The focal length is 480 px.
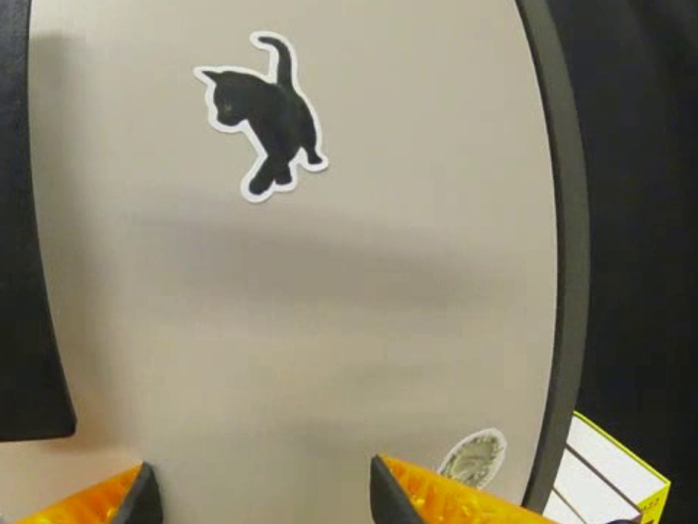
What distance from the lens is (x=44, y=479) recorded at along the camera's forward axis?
0.124 m

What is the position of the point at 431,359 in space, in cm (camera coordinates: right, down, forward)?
(3.4, 4.3, 17.7)

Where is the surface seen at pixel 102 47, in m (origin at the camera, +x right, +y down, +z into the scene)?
(-0.074, -0.078, 0.115)

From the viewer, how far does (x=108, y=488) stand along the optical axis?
11.8cm

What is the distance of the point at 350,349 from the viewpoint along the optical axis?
0.534 ft

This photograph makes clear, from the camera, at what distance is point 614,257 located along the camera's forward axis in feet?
2.141

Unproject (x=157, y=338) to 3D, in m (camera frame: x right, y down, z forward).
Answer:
(-0.060, 0.028, 0.136)

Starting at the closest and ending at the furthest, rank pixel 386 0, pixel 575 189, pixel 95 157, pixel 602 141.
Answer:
1. pixel 95 157
2. pixel 386 0
3. pixel 575 189
4. pixel 602 141

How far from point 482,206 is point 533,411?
120 mm

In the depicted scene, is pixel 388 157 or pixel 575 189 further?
pixel 575 189

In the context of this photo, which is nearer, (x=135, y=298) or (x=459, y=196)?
(x=135, y=298)

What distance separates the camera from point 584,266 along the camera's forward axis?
20.0 cm

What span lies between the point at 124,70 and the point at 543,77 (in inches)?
6.73

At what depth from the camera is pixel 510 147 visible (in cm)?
17.8

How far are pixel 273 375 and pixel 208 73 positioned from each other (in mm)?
116

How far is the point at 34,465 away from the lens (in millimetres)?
122

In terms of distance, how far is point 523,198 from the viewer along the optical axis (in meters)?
0.183

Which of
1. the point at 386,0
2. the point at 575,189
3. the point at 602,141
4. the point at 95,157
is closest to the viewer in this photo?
the point at 95,157

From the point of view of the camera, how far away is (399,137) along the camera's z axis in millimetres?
158

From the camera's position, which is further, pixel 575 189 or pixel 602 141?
pixel 602 141

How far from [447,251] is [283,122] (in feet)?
0.263

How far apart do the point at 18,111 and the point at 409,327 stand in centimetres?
15.2

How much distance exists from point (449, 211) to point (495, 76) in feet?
0.228
